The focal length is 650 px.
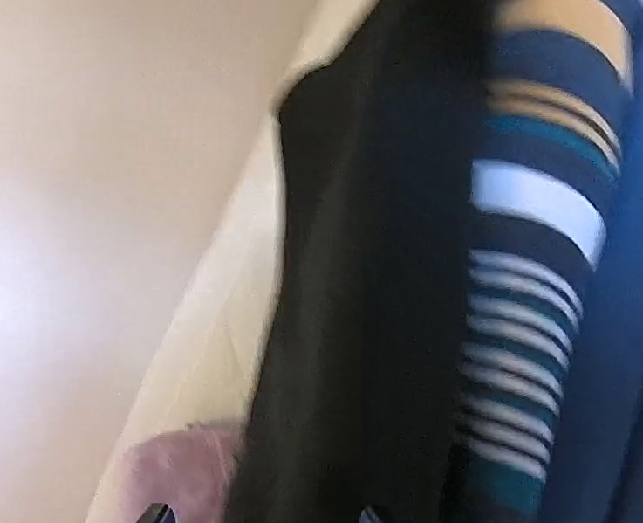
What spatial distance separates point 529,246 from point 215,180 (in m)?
0.64

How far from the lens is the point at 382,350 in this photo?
16.8 centimetres

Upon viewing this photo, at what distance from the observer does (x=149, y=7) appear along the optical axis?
2.329ft

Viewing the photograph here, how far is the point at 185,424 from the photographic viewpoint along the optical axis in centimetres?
68.2

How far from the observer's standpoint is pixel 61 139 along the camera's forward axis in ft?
2.45

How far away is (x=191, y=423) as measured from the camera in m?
0.68

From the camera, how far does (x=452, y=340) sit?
17.0 centimetres

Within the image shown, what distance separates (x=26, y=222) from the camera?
0.77 m

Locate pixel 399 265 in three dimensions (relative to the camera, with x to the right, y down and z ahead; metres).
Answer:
(0.021, 0.001, 0.179)

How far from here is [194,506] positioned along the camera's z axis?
1.889 ft

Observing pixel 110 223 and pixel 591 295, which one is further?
pixel 110 223

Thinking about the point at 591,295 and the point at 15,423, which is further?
the point at 15,423

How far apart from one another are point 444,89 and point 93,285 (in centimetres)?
70.0

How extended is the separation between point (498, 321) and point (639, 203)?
0.08 metres

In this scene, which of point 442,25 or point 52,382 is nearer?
point 442,25

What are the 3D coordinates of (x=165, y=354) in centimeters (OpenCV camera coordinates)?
(-18.7, 10.8, 76.2)

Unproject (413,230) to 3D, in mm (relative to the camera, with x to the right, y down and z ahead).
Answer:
(26, -9, 185)

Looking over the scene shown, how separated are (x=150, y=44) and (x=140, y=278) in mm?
301

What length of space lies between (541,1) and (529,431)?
0.17 meters

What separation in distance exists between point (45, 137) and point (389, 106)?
648 millimetres

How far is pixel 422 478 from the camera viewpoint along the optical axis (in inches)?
6.01
